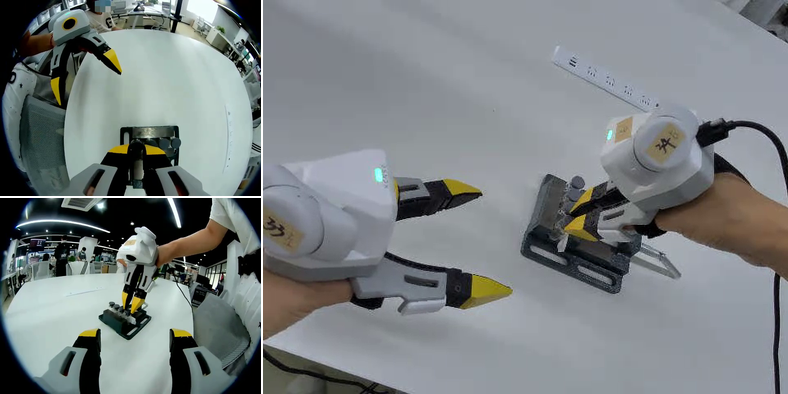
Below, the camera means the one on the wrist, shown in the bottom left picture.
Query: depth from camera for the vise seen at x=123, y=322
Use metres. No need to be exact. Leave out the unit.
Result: 0.22
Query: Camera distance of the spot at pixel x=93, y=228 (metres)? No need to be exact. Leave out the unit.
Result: 3.23
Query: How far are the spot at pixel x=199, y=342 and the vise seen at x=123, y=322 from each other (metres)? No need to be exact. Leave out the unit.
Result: 0.28
